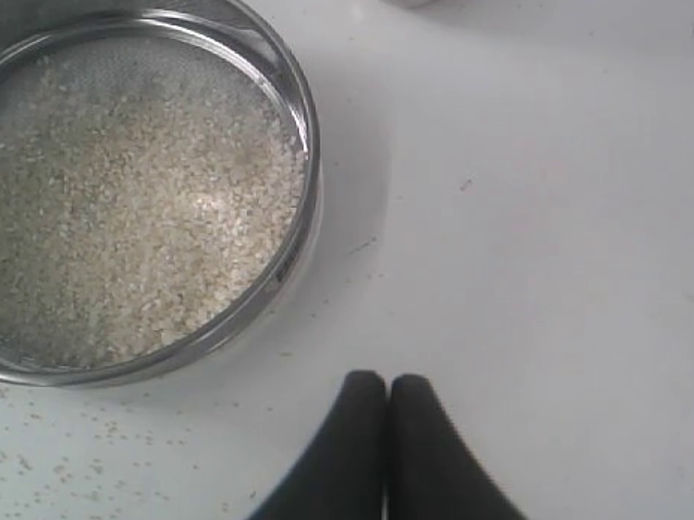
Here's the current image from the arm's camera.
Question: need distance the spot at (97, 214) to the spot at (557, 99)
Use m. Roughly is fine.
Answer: about 0.25 m

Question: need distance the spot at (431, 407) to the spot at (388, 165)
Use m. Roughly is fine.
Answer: about 0.29 m

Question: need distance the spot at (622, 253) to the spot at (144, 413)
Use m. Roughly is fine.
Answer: about 0.24 m

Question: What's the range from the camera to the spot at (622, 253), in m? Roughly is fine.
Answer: about 0.36 m

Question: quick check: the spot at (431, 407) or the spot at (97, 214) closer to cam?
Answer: the spot at (431, 407)

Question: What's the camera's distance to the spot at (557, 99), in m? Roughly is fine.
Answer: about 0.39 m

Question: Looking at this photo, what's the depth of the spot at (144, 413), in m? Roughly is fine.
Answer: about 0.35 m

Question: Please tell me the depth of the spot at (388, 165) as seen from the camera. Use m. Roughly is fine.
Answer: about 0.38 m

